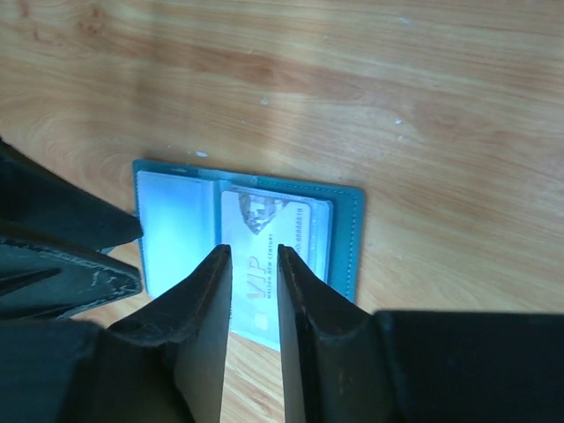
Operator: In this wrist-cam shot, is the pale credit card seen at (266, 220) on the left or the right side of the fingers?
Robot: right
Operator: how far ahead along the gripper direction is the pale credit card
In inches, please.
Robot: approximately 1.7 inches
